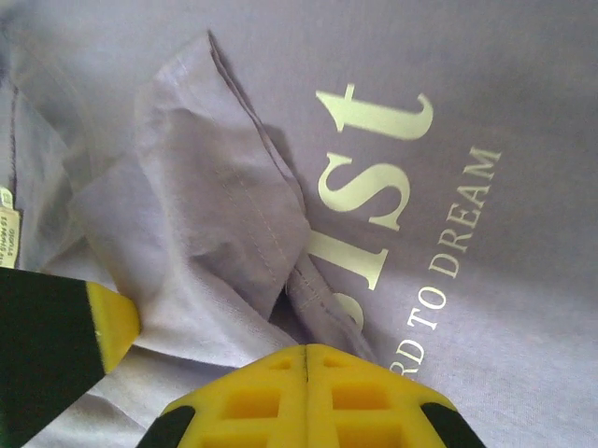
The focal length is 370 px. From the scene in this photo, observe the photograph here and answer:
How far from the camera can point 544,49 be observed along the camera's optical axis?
0.105 meters

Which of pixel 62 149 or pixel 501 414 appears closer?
pixel 501 414

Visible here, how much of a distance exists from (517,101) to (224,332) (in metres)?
0.118

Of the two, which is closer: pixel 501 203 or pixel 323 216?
pixel 501 203

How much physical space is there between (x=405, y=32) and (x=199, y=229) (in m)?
0.098

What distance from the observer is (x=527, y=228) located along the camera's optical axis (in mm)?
109

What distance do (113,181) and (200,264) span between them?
72 millimetres

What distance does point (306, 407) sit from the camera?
0.062 meters

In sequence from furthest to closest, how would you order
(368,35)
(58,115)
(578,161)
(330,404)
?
(58,115) → (368,35) → (578,161) → (330,404)

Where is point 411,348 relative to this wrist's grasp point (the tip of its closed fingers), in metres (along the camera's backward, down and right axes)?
(-0.032, 0.007, 0.037)

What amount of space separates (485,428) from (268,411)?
0.281ft

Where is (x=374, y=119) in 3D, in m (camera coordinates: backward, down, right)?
(-0.126, -0.036, 0.025)

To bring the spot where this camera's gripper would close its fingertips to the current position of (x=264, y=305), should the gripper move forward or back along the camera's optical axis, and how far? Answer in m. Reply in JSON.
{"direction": "forward", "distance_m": 0.037}

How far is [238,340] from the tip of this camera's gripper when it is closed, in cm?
3.6

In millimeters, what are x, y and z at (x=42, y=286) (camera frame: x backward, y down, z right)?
(-124, 21, -89)

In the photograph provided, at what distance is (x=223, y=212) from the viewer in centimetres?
13.9

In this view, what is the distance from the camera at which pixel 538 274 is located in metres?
0.109

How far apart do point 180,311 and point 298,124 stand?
8.2 cm

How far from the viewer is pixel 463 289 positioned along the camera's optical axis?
11.8cm

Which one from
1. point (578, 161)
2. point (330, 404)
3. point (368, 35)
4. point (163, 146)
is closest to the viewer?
point (330, 404)

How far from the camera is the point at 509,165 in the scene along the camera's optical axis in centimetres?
11.0

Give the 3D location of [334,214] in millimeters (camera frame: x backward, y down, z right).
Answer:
(-133, -3, 12)

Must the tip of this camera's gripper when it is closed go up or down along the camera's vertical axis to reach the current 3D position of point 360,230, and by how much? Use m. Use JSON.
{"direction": "up", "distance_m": 0.033}

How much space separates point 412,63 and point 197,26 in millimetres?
92

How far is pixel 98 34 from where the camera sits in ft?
0.576

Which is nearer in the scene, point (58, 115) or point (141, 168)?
point (141, 168)

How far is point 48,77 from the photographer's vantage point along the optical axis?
19.2cm
